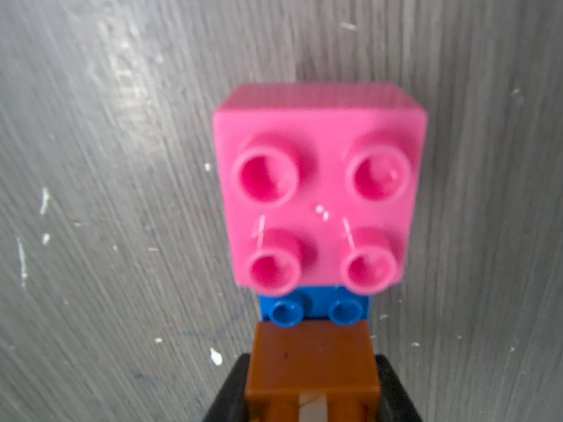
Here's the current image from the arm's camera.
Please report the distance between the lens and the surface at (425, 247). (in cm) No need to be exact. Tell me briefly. I'd estimate 10 cm.
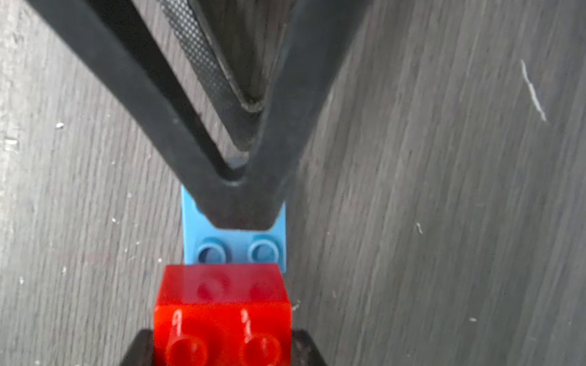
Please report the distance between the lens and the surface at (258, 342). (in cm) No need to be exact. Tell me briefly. I'd estimate 9 cm.
